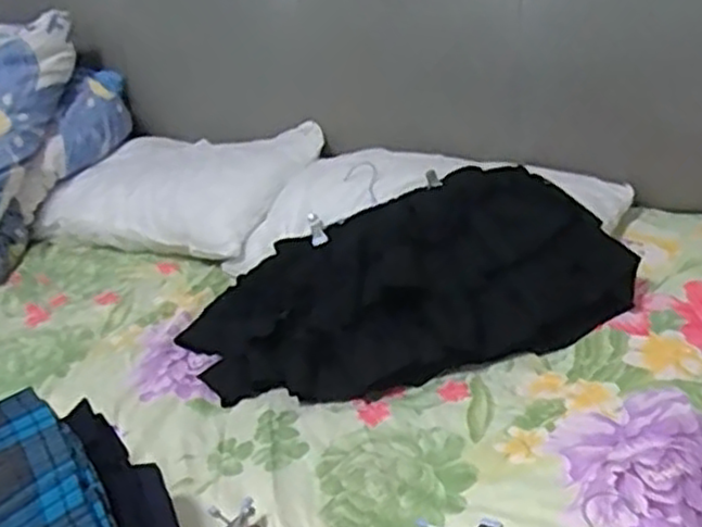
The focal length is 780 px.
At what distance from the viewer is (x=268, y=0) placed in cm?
127.9

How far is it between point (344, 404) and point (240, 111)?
26.78 inches

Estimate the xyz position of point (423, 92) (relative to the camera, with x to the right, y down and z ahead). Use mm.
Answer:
(113, -262, 1223)

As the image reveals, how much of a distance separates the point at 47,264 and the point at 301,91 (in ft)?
1.607

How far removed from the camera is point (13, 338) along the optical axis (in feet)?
3.664

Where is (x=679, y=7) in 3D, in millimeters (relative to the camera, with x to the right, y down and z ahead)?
(438, -342, 1033)

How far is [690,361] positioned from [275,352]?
482 mm

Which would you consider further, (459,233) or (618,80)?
(618,80)

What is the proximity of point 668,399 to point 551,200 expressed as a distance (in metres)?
0.272

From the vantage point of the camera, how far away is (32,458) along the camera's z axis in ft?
2.227

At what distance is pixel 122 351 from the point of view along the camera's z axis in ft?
3.524

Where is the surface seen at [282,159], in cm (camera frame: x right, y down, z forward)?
(-10.5, -16.1, 124.9)

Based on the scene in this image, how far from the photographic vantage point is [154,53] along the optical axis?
1.391 meters

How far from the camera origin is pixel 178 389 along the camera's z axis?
38.37 inches

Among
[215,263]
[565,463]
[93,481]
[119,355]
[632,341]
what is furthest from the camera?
[215,263]

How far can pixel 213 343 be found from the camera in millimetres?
1030

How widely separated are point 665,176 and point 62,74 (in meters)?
0.974

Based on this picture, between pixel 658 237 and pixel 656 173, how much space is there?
0.114m

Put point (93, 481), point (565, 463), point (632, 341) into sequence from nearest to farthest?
point (93, 481)
point (565, 463)
point (632, 341)

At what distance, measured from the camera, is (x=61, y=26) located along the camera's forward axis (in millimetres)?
1330

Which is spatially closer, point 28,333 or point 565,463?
point 565,463

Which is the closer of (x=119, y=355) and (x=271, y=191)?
(x=119, y=355)

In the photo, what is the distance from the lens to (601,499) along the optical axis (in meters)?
0.705
